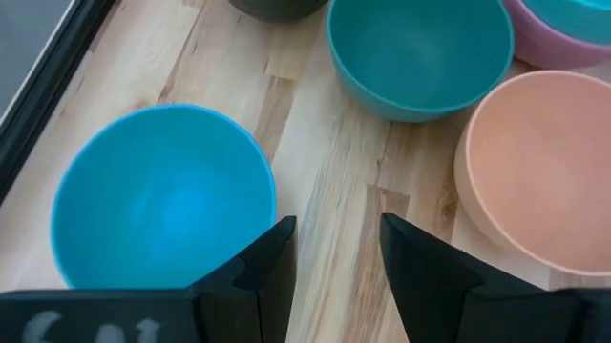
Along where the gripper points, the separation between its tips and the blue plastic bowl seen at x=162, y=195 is 6 in.
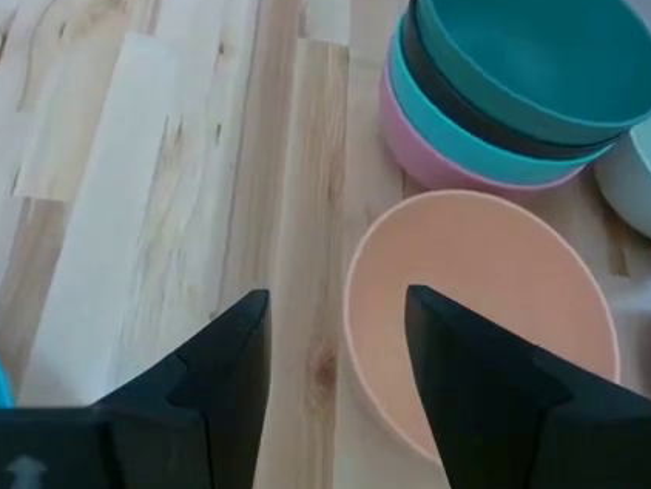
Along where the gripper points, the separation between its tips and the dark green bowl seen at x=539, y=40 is 11 in.
